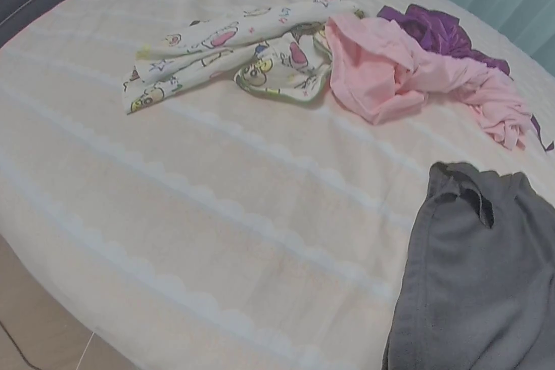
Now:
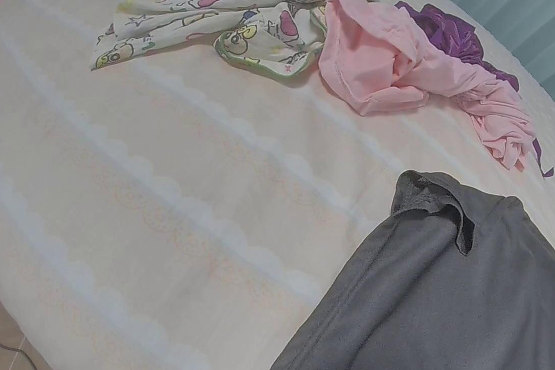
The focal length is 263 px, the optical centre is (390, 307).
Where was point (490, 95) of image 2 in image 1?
[483, 84]
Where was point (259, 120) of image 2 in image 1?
[292, 142]
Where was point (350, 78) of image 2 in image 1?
[360, 94]
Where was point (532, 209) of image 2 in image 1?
[537, 183]
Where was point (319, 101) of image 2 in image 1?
[337, 118]
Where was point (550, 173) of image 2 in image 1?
[551, 146]
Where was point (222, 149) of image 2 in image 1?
[269, 172]
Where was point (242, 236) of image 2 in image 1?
[301, 239]
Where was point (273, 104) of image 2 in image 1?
[300, 127]
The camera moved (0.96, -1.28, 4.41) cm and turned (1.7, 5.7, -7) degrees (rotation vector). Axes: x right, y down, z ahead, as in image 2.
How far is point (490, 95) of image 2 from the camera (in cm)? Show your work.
Match in image 1: (483, 84)
Lens distortion: too large to triangulate
Estimated depth ≈ 31.3 cm
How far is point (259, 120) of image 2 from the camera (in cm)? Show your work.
Match in image 1: (292, 142)
Lens distortion: too large to triangulate
Estimated depth ≈ 17.0 cm
